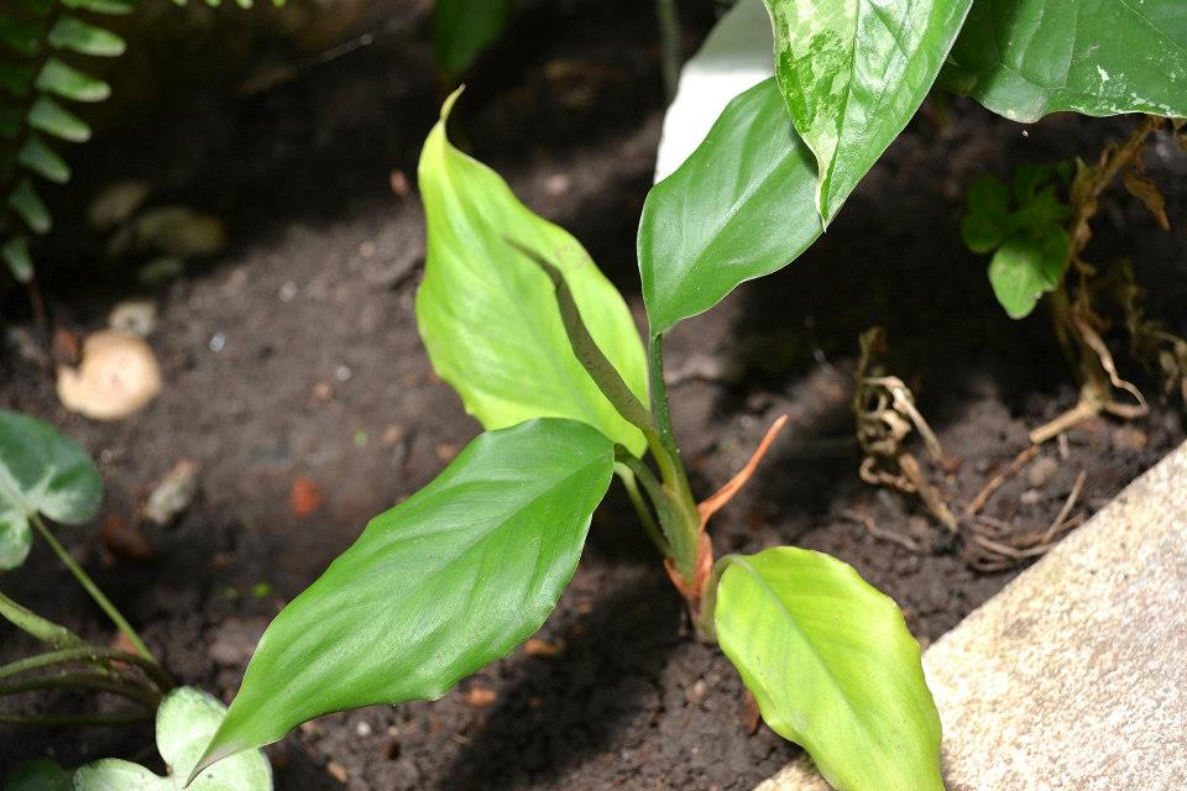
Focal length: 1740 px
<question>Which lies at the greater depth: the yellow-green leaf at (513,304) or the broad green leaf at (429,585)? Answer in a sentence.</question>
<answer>The yellow-green leaf, it's more distant.</answer>
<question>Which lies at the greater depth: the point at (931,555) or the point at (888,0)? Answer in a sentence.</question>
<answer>The point at (931,555), it's more distant.</answer>
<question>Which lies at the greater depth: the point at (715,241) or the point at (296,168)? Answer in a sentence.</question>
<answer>The point at (296,168), it's more distant.</answer>
